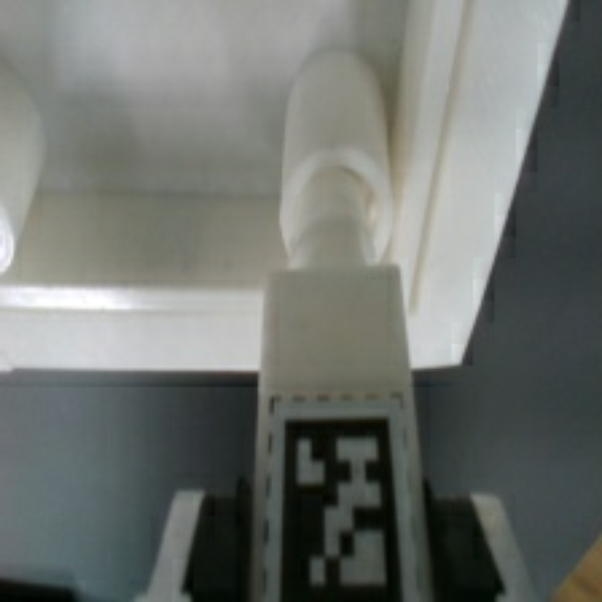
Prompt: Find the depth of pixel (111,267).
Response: about 5.8 inches

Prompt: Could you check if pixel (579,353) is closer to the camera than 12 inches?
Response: yes

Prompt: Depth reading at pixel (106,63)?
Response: about 5.3 inches

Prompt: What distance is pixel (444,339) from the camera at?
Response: about 6.1 inches

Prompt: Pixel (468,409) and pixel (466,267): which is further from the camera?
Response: pixel (468,409)

